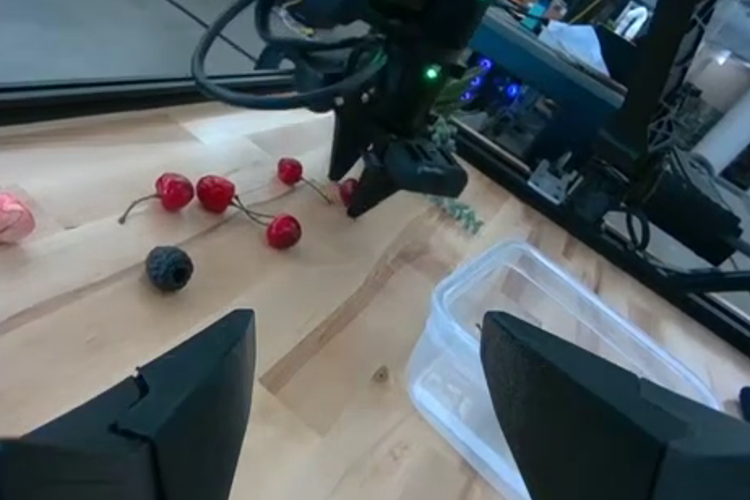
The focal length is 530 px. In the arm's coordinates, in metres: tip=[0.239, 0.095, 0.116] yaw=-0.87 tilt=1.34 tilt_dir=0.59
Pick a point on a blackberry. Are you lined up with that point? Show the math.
Blackberry: at (171, 270)
Going straight down, the gripper lands: below the picture
Offset right in the picture: about -0.042 m
Offset up in the picture: about 0.139 m
Picture right, in the arm's axes = (cos(yaw), sin(yaw)) = (cos(-0.87), sin(-0.87)) = (0.645, -0.764)
Picture up, in the arm's axes = (-sin(yaw), cos(yaw)) = (0.764, 0.645)
Move = offset right * picture right + offset up * picture up = -0.042 * (0.645, -0.764) + 0.139 * (0.764, 0.645) = (0.079, 0.122) m
New position = tip + move = (0.239, 0.095) + (0.079, 0.122) = (0.318, 0.217) m
Distance to move = sqrt(0.079^2 + 0.122^2) = 0.145 m
Lined up (within 0.02 m)? 0.145 >= 0.02, so no
